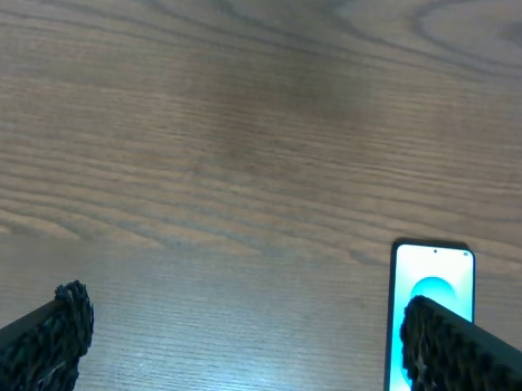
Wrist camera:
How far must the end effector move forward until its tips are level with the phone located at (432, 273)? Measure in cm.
18.9cm
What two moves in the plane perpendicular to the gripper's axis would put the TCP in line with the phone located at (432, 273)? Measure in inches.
6.6in to the right; 5.4in down
